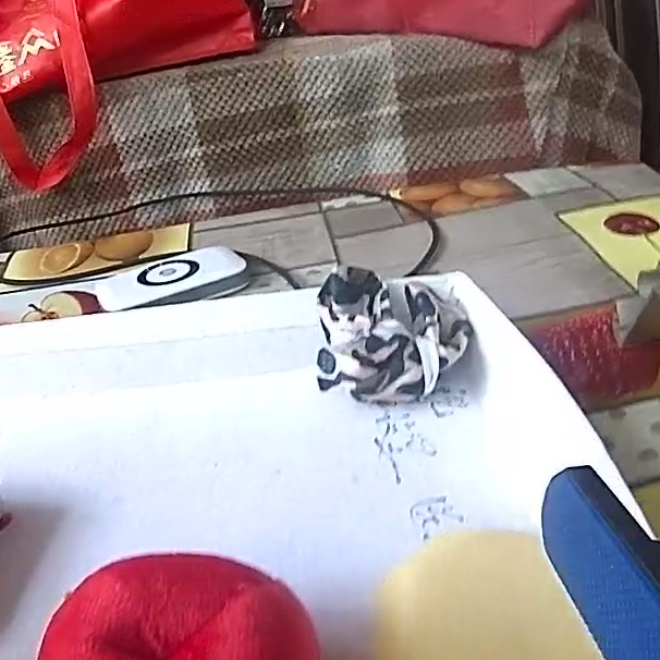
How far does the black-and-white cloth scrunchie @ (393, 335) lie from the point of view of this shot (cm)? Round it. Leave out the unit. 26
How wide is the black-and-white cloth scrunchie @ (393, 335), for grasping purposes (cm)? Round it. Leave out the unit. 6
